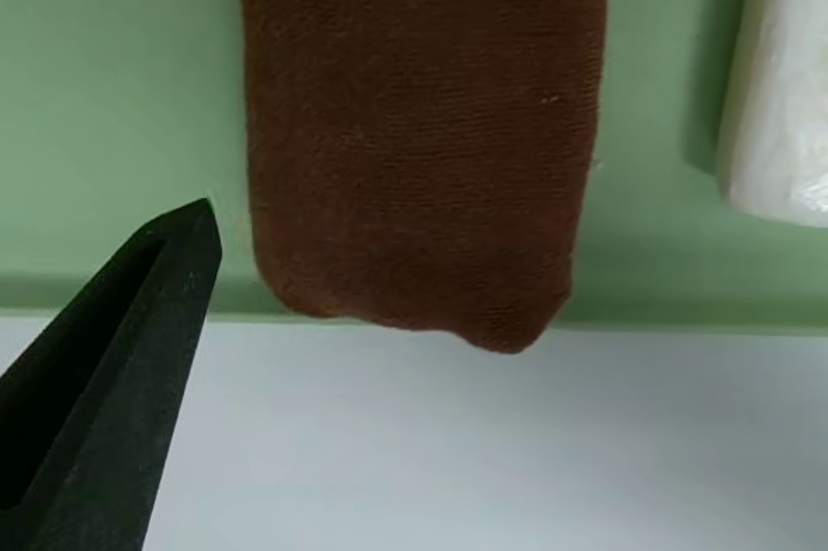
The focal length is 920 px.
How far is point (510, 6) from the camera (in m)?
0.17
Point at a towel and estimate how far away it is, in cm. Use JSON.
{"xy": [422, 30], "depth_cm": 17.2}
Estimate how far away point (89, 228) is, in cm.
24.9
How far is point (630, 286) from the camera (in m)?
0.25
